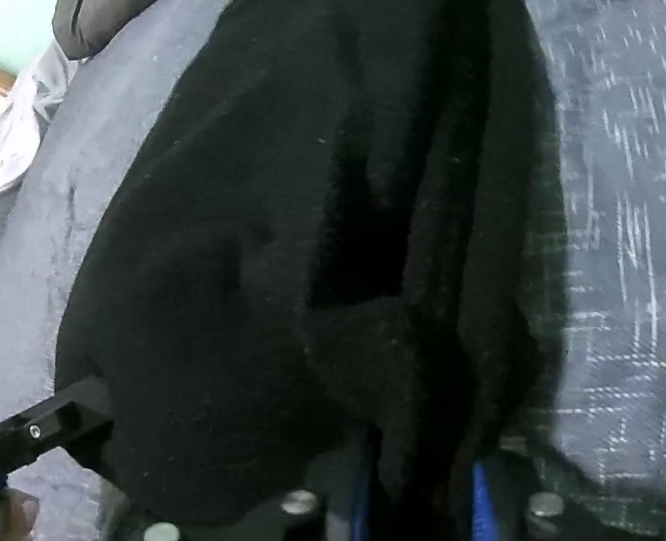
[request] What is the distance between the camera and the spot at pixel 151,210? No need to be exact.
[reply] 19 centimeters.
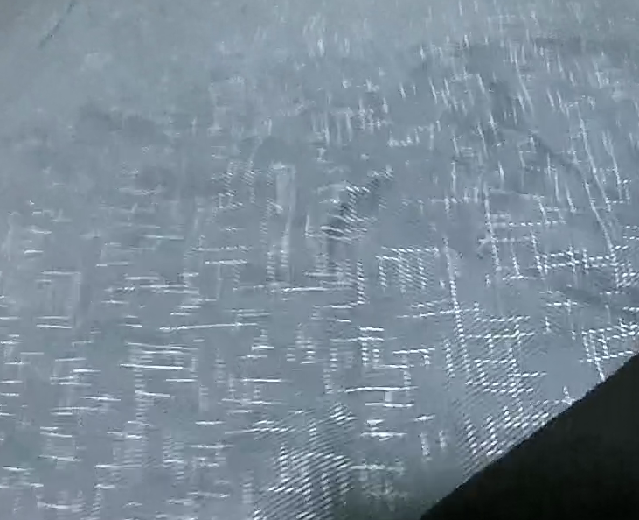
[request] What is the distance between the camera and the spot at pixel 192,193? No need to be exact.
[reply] 21 centimeters.
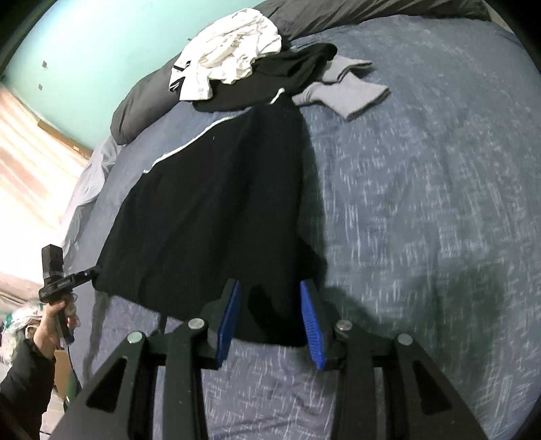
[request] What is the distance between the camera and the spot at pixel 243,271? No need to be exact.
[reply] 16 centimeters.
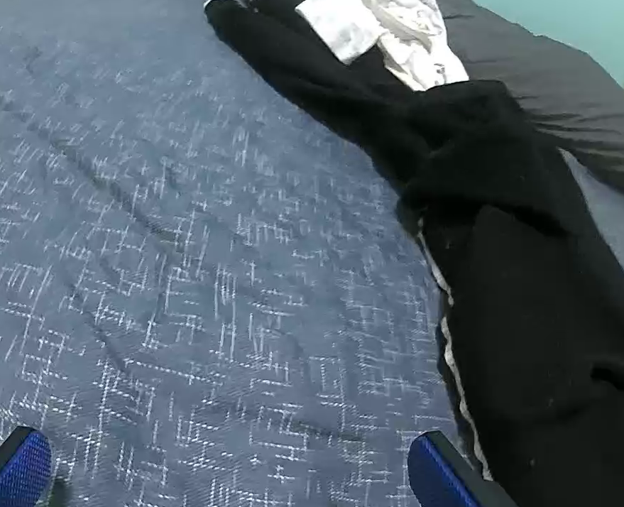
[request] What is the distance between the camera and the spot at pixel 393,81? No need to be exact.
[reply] 54 centimeters.
